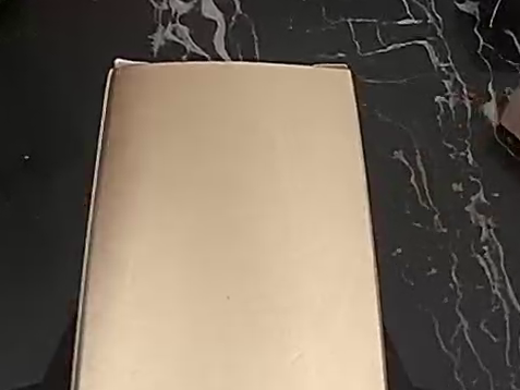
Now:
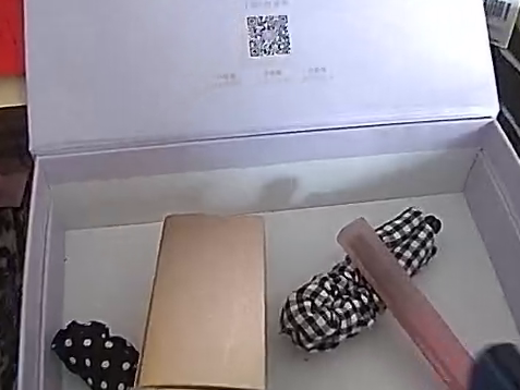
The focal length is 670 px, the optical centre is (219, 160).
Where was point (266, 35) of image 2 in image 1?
out of view
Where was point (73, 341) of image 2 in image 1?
out of view
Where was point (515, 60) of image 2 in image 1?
out of view
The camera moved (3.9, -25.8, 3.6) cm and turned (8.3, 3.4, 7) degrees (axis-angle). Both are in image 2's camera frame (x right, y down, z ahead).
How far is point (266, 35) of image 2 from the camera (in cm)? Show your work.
Match in image 1: out of view, so can't triangulate
Estimated depth: about 30.0 cm
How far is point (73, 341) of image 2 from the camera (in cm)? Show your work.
Match in image 1: out of view, so can't triangulate
Estimated depth: about 26.0 cm
